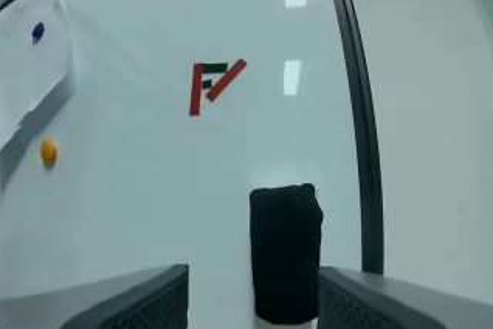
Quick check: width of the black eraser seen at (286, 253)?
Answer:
about 5.8 centimetres
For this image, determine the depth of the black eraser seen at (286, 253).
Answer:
about 18.3 centimetres
